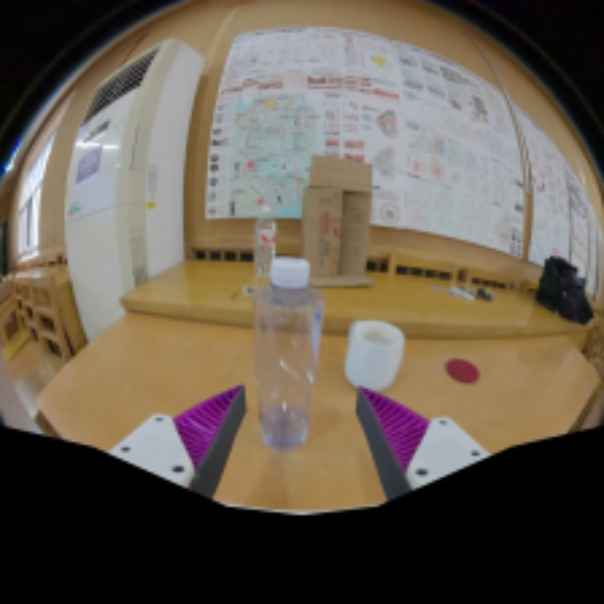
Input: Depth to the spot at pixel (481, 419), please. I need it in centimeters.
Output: ~27.4 cm
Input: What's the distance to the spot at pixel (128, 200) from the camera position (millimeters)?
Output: ~536 mm
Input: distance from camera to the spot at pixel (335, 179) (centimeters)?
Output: ~67.2 cm
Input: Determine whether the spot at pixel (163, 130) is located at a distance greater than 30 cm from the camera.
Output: Yep
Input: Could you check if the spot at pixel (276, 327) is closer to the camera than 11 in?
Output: Yep
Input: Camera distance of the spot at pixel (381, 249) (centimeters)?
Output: ~93.8 cm
